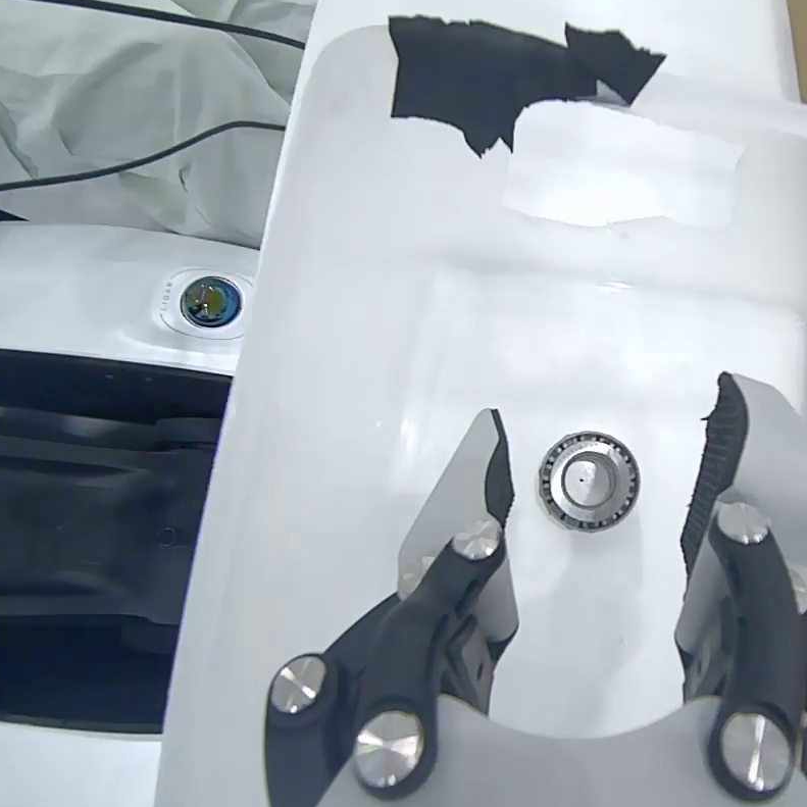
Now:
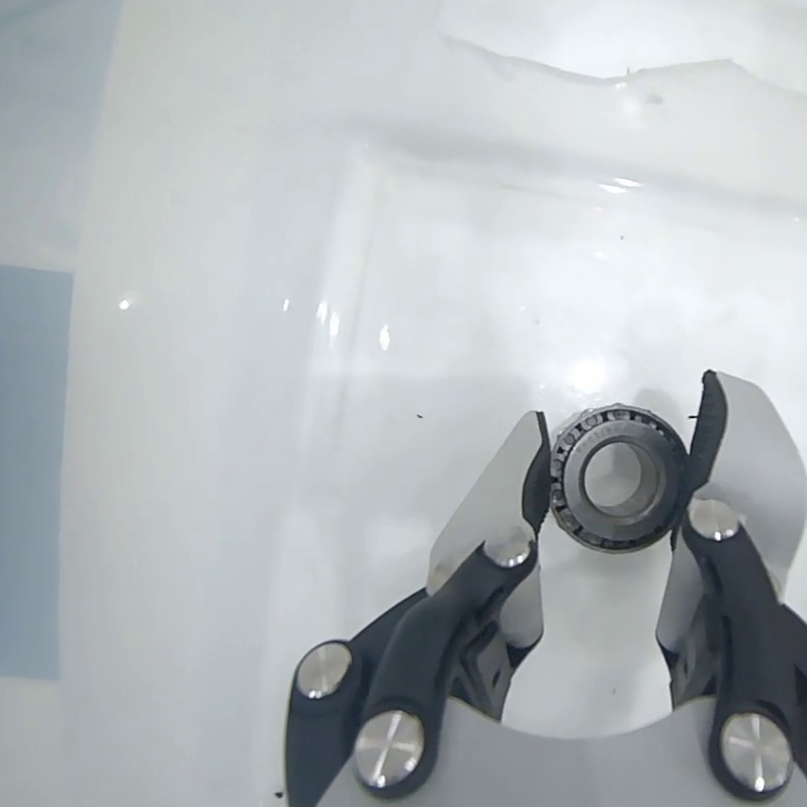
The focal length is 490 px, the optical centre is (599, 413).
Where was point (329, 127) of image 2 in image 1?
[421, 259]
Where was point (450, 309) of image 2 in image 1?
[500, 370]
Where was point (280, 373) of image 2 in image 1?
[386, 415]
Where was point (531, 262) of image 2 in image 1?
[552, 338]
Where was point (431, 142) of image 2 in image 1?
[486, 266]
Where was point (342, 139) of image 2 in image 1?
[430, 266]
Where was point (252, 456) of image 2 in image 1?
[364, 472]
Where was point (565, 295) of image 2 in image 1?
[576, 358]
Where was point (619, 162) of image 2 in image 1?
[608, 273]
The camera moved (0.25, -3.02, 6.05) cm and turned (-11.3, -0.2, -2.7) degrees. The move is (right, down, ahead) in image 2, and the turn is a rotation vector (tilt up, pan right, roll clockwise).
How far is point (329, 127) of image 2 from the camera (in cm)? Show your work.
Same point in image 1: (421, 259)
Lens distortion: too large to triangulate
Estimated depth ≈ 12.8 cm
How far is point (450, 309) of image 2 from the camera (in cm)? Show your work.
Same point in image 1: (500, 370)
Lens distortion: small
With the camera's turn undone = (500, 370) rotated by (11.3, 0.2, 2.7) degrees = (503, 265)
Parallax in x = 503 − 450 = 53 px
Pixels from centre = 503 − 599 = -96 px
Depth = (focal length × move right − pixels from centre × move ahead) / parallax = (490 × 0.25 − (-96) × 6.05) / 53 = (122.5 − (-580.8)) / 53 = 703.3 / 53 = 13.3 cm
